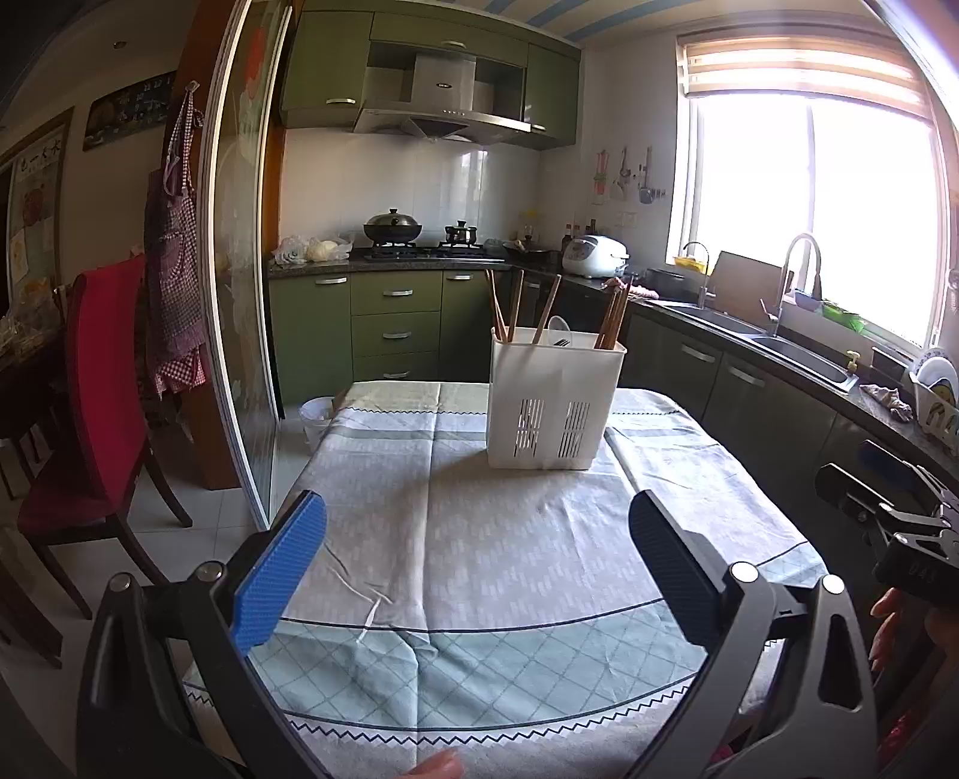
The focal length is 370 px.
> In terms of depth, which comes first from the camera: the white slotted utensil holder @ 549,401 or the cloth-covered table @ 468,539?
The cloth-covered table
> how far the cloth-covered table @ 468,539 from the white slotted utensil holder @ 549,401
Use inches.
About 6.5 inches
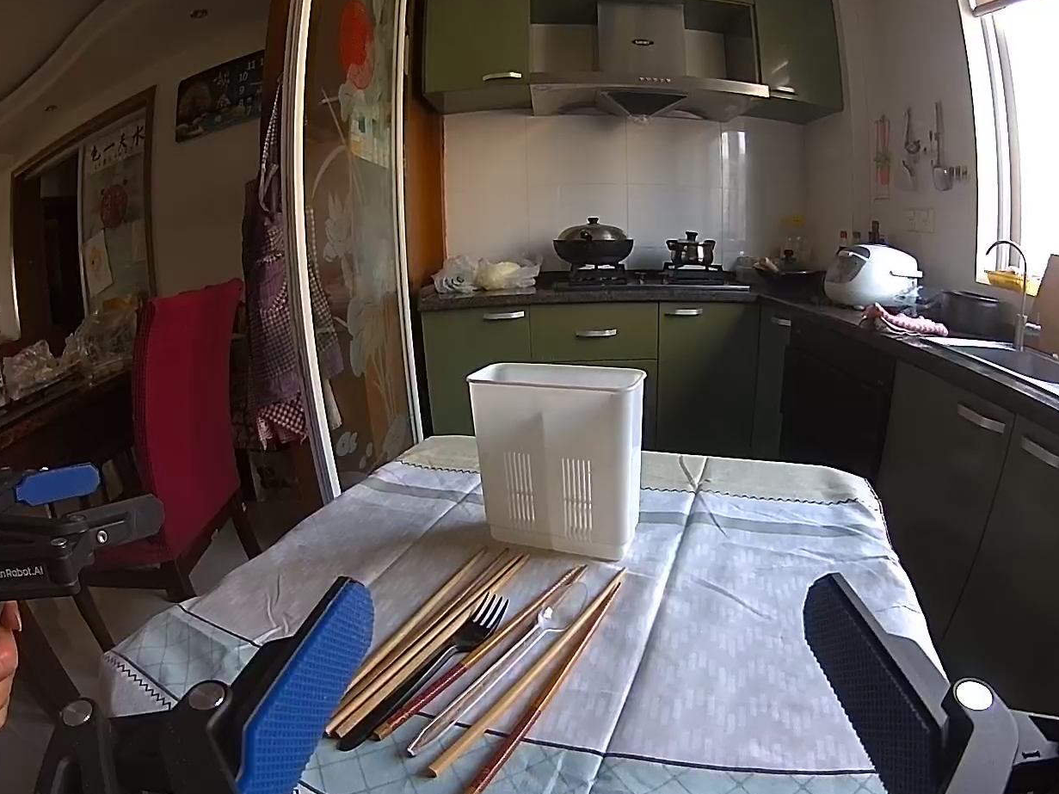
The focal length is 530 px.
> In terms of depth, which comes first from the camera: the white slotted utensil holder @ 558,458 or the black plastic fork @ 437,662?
The black plastic fork
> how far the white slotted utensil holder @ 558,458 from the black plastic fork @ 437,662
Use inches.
About 7.3 inches
